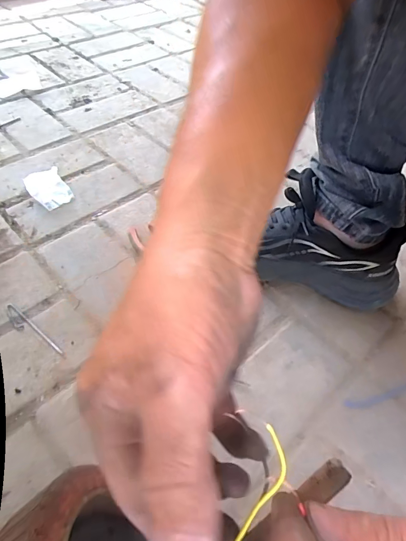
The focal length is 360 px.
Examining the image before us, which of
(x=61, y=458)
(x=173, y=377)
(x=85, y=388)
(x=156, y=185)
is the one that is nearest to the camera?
(x=173, y=377)

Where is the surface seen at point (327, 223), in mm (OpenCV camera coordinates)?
(143, -54, 412)

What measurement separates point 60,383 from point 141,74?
30.21 inches

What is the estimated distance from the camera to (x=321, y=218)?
412 mm

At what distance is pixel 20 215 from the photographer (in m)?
0.528

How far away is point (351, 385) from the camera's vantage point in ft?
1.350

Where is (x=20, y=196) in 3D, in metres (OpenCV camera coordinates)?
(-0.280, -0.114, 0.550)

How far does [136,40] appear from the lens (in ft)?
3.312

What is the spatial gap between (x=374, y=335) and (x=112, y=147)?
21.01 inches

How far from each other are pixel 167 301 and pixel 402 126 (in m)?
0.338

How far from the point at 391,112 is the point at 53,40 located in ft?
3.182

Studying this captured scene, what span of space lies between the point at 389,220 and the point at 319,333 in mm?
158

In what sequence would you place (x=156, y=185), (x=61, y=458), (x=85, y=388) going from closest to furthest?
1. (x=85, y=388)
2. (x=61, y=458)
3. (x=156, y=185)

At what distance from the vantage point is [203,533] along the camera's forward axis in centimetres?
10.3

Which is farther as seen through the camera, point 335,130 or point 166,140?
point 166,140

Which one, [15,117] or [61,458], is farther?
[15,117]

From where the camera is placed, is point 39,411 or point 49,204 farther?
point 49,204

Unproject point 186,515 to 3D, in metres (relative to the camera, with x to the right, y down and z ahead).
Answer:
(-0.005, 0.070, 0.102)

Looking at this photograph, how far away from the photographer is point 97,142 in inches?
26.21

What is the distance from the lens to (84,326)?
0.420 m

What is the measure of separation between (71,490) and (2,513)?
153 millimetres

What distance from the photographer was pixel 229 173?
0.163 metres

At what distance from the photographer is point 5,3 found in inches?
42.95
